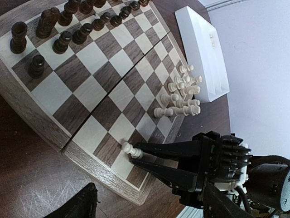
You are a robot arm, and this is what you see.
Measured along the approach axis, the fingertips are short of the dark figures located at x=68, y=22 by 9 cm.
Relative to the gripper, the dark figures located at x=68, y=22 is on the left.
